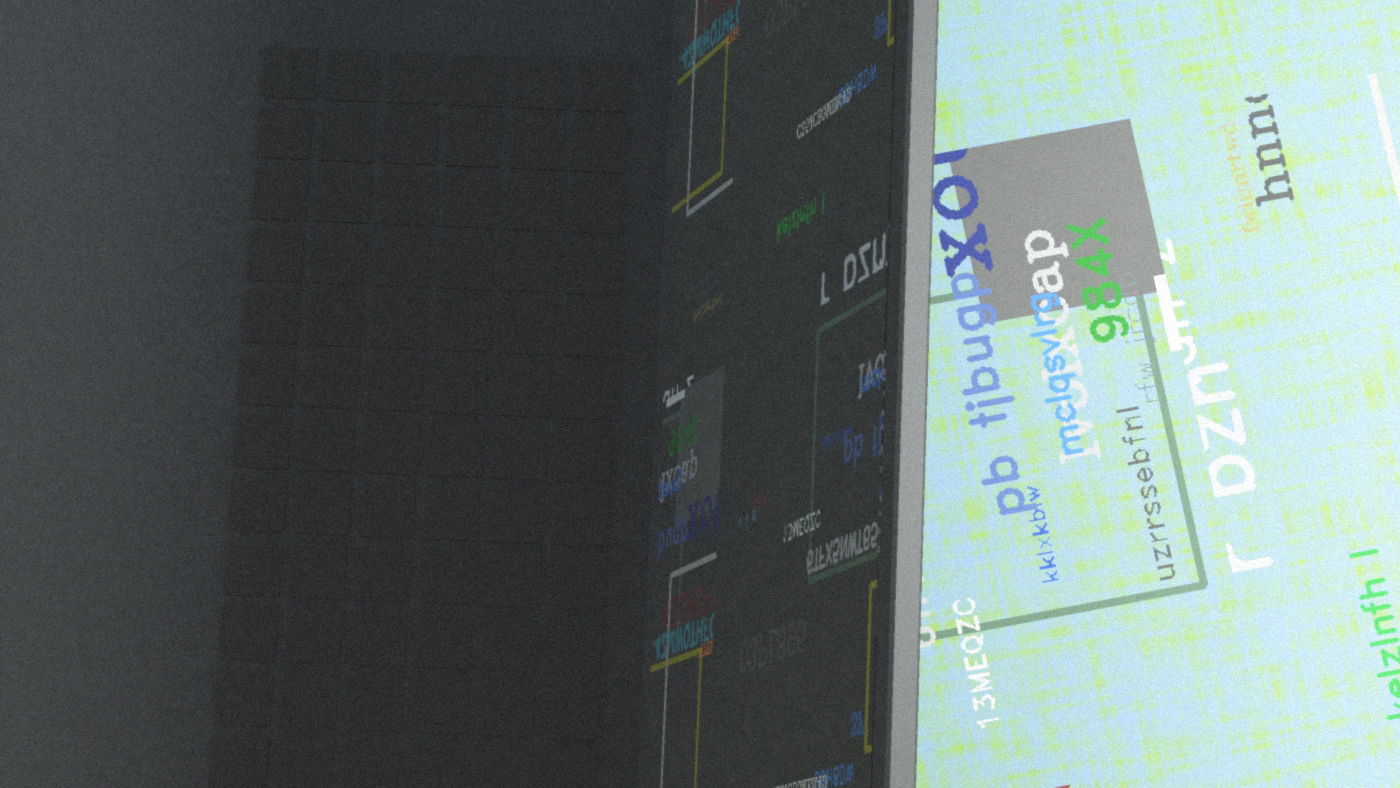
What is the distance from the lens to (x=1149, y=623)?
3.321 feet

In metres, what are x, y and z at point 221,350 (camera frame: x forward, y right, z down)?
(1.018, -0.142, -0.013)

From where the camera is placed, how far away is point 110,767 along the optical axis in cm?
99.1

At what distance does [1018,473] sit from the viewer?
1.022 meters

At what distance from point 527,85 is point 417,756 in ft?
0.673

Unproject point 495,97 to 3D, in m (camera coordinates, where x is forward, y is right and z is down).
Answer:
(1.034, -0.062, -0.090)

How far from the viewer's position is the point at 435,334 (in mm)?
1018

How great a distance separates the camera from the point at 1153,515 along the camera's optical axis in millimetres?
1019

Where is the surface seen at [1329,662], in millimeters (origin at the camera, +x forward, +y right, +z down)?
(1010, 186, 79)

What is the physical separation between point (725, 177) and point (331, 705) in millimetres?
191

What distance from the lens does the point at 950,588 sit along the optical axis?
1015 millimetres

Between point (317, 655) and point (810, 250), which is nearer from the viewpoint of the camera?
point (810, 250)

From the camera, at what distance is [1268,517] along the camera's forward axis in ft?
3.344

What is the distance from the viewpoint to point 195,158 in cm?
103.0

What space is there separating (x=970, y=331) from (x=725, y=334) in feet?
0.347

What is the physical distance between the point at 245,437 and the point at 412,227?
0.080 m

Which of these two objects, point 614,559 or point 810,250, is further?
point 614,559

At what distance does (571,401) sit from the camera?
1.013 m

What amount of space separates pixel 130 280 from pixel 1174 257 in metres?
0.314
